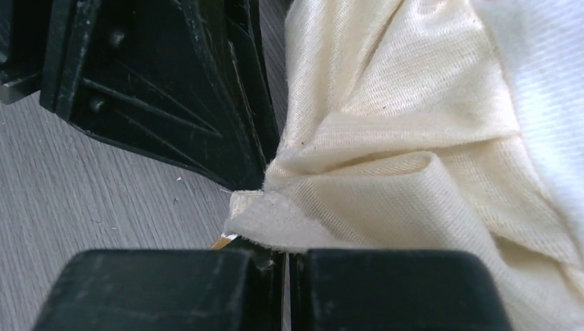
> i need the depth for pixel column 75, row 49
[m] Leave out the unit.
0.085
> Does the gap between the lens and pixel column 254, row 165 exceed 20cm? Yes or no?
No.
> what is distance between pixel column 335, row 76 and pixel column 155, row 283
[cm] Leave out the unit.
8.9
